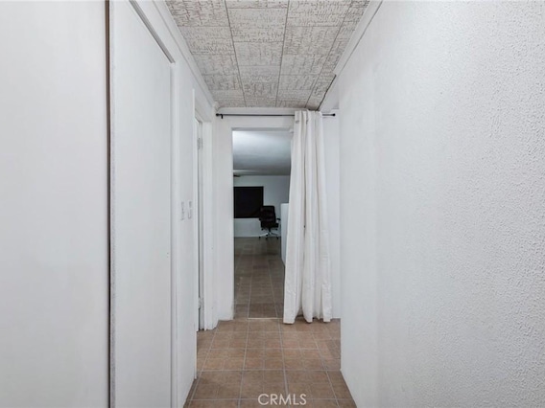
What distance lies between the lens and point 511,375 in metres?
0.67

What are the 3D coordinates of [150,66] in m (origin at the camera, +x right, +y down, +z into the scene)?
(-0.56, -0.63, 1.38)

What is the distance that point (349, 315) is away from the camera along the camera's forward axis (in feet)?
6.70

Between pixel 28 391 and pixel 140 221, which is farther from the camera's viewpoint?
pixel 140 221

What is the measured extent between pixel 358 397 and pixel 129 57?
220 cm

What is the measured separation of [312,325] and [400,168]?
2.47 metres

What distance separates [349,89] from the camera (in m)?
1.99

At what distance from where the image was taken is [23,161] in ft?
2.21

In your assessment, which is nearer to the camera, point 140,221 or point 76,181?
point 76,181

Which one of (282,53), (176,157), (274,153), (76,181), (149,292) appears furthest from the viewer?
(274,153)

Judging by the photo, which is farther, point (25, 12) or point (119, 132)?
point (119, 132)

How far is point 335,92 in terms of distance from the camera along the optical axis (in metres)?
2.74

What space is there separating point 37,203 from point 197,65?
1863mm

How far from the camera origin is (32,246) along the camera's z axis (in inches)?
27.6

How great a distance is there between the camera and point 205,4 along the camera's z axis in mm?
1541

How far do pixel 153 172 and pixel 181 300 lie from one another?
869 mm

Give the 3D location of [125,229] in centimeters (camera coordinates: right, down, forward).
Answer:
(-54, 9, 111)

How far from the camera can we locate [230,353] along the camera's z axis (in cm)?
263

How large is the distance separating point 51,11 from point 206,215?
8.03 feet

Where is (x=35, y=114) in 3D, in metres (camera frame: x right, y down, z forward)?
(-0.56, -0.21, 0.71)

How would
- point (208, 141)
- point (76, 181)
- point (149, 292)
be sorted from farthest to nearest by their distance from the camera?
1. point (208, 141)
2. point (149, 292)
3. point (76, 181)

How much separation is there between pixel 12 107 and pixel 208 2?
123 centimetres

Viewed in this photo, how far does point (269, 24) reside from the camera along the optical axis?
1728 millimetres
